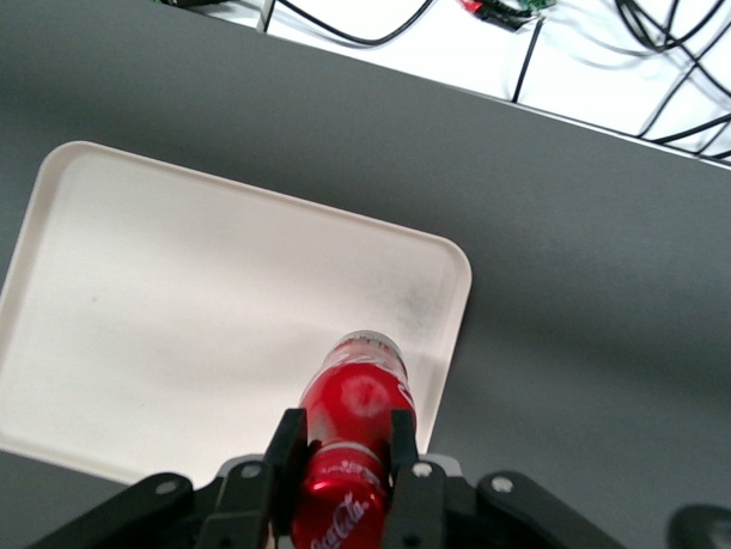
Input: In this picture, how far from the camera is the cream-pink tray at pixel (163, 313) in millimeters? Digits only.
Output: 396
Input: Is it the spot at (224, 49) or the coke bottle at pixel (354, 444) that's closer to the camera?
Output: coke bottle at pixel (354, 444)
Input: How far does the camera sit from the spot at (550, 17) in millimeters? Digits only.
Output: 420
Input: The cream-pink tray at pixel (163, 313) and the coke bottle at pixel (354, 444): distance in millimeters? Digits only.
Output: 317
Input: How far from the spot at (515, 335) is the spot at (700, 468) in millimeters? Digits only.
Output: 200
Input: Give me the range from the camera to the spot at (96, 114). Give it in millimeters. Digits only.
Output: 404
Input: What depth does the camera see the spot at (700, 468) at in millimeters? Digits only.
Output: 394
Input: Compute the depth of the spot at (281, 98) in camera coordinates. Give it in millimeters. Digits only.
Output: 406
